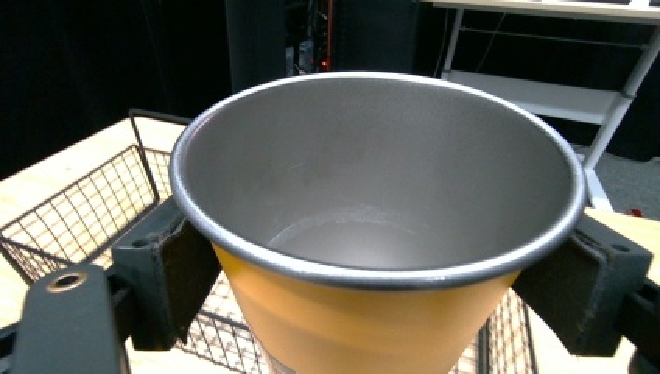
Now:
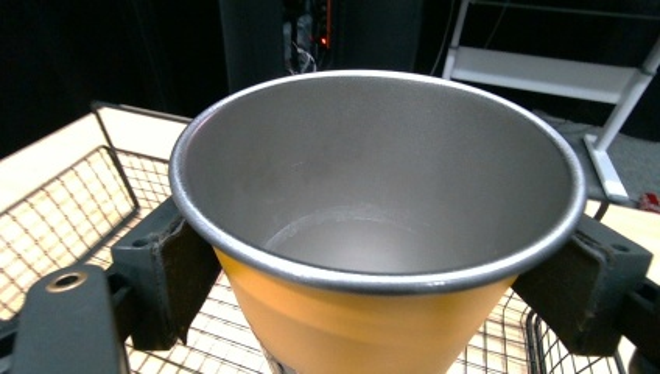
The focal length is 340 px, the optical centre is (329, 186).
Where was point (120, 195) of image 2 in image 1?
[145, 187]
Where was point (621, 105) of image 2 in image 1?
[606, 125]
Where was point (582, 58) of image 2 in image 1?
[569, 82]
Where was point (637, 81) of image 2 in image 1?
[619, 104]
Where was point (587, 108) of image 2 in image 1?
[574, 128]
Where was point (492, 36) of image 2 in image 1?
[483, 61]
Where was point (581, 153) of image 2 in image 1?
hidden
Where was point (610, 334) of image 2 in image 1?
on the gripper
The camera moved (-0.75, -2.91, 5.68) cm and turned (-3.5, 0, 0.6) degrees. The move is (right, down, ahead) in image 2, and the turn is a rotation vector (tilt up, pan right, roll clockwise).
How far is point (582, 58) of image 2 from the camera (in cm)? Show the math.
Match in image 1: (569, 82)
Lens distortion: small
Without the rotation = (569, 82) rotated by (3.5, 0, -0.6) degrees = (573, 56)
Shift in x = 573 - 582 = -9 px, too small to triangulate
Depth by eye ≈ 157.5 cm
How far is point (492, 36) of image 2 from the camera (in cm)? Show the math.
Match in image 1: (483, 61)
Lens distortion: small
Without the rotation = (483, 61) rotated by (3.5, 0, -0.6) degrees = (485, 35)
Shift in x = 485 - 492 = -7 px, too small to triangulate
Depth by eye ≈ 163.8 cm
